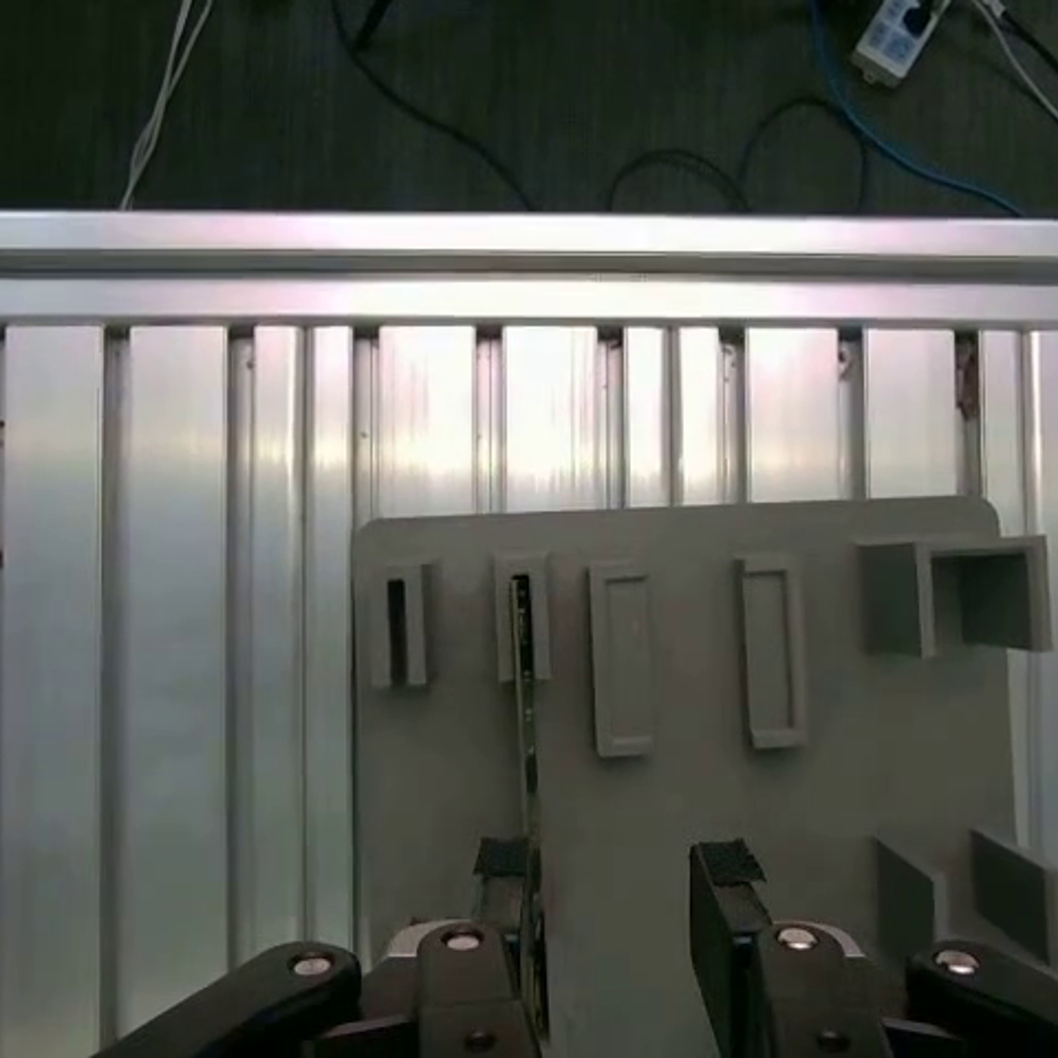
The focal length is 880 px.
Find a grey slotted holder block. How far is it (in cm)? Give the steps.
Pixel: (900, 754)
Edges: (358, 794), (1010, 770)
Apparent size = √((1010 − 358)² + (794 − 770)²) = 652 px
Physical size ≈ 20.8 cm
Distance = focal length × physical size / apparent size = 880 × 20.8 / 652 = 28.1 cm
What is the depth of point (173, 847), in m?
0.275
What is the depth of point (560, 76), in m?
1.129
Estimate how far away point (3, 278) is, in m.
0.281
